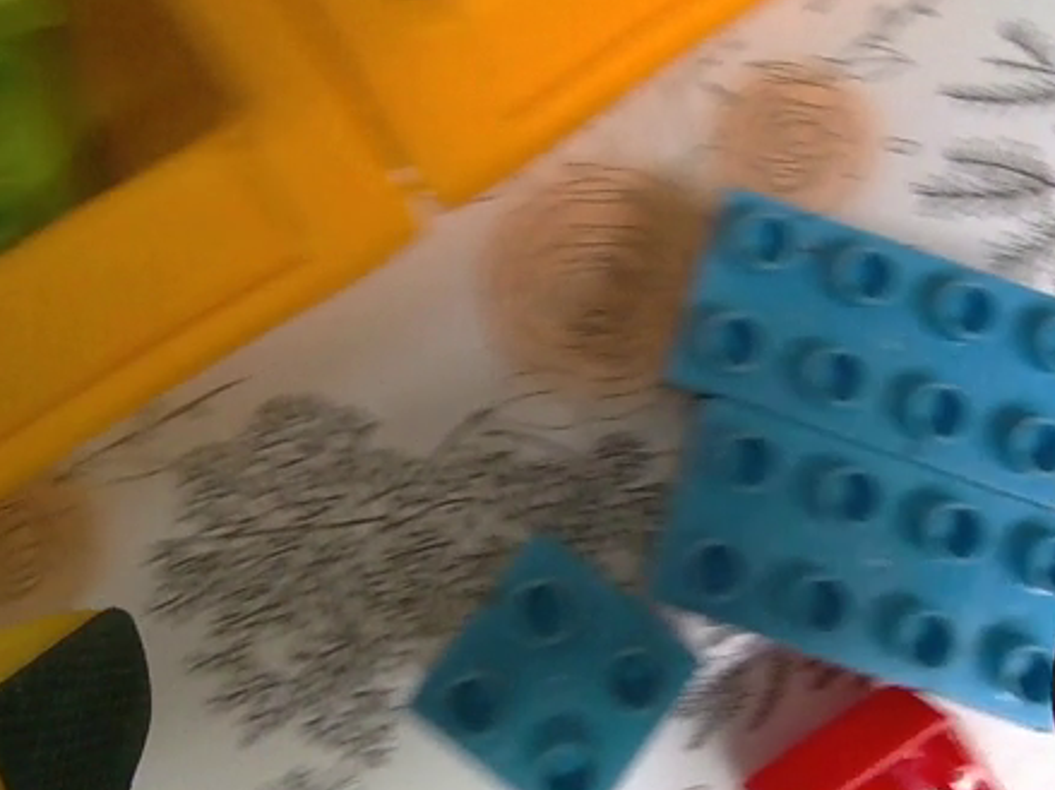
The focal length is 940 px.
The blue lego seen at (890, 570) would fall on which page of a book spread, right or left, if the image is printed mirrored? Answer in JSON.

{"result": "left"}

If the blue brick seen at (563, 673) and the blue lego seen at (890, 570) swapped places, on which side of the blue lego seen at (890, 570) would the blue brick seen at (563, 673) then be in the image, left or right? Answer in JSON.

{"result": "right"}

